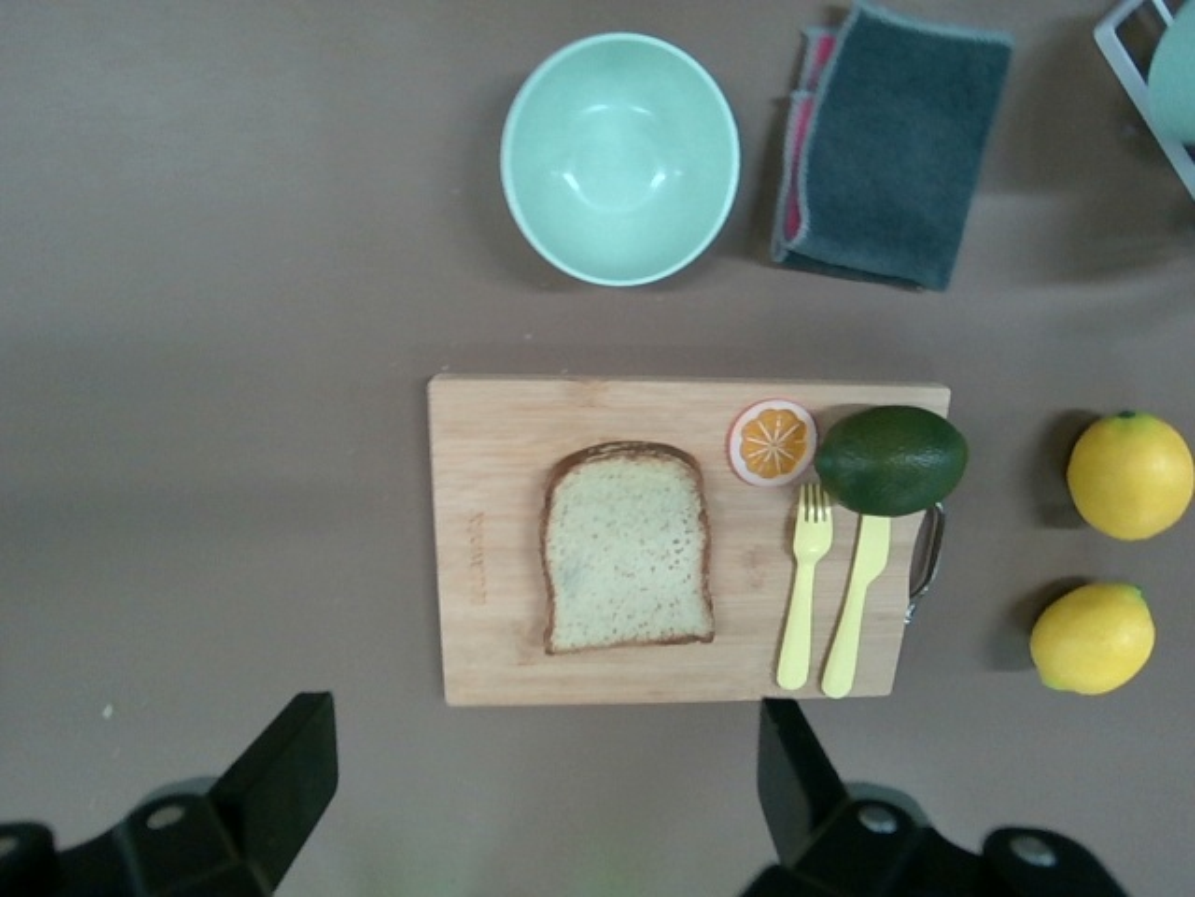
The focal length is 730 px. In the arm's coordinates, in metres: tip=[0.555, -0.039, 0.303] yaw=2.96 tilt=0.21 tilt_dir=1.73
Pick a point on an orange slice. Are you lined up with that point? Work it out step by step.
Orange slice: at (773, 434)
Spot straight below the gripper: (545, 401)
Gap right in the image ≈ 0.143 m
Gap up in the image ≈ -0.024 m
Image right, in the arm's axes = (cos(yaw), sin(yaw)) = (cos(2.96), sin(2.96)) = (-0.984, 0.181)
Image up, in the arm's axes = (-sin(yaw), cos(yaw)) = (-0.181, -0.984)
Move = gap right × image right + gap up × image up = 0.143 × (-0.984, 0.181) + (-0.024) × (-0.181, -0.984) = (-0.136, 0.049) m
Target = tip + move = (0.555, -0.039) + (-0.136, 0.049) = (0.419, 0.010) m
Distance to move = √((-0.136)² + 0.049²) = 0.145 m
Lined up (within 0.02 m)? 0.145 ≥ 0.02, so no
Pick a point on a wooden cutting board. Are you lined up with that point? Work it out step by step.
Wooden cutting board: at (499, 428)
Spot straight below the gripper: (545, 401)
Gap right in the image ≈ -0.029 m
Gap up in the image ≈ -0.017 m
Image right, in the arm's axes = (cos(yaw), sin(yaw)) = (cos(2.96), sin(2.96)) = (-0.984, 0.181)
Image up, in the arm's axes = (-sin(yaw), cos(yaw)) = (-0.181, -0.984)
Move = gap right × image right + gap up × image up = -0.029 × (-0.984, 0.181) + (-0.017) × (-0.181, -0.984) = (0.032, 0.011) m
Target = tip + move = (0.555, -0.039) + (0.032, 0.011) = (0.587, -0.028) m
Distance to move = √(0.032² + 0.011²) = 0.034 m
Lined up (within 0.02 m)? 0.034 ≥ 0.02, so no
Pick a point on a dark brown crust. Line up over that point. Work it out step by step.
Dark brown crust: at (607, 449)
Spot straight below the gripper: (545, 401)
Gap right in the image ≈ 0.037 m
Gap up in the image ≈ -0.029 m
Image right, in the arm's axes = (cos(yaw), sin(yaw)) = (cos(2.96), sin(2.96)) = (-0.984, 0.181)
Image up, in the arm's axes = (-sin(yaw), cos(yaw)) = (-0.181, -0.984)
Move = gap right × image right + gap up × image up = 0.037 × (-0.984, 0.181) + (-0.029) × (-0.181, -0.984) = (-0.031, 0.035) m
Target = tip + move = (0.555, -0.039) + (-0.031, 0.035) = (0.524, -0.004) m
Distance to move = √((-0.031)² + 0.035²) = 0.047 m
Lined up already (within 0.02 m)? 0.047 ≥ 0.02, so no
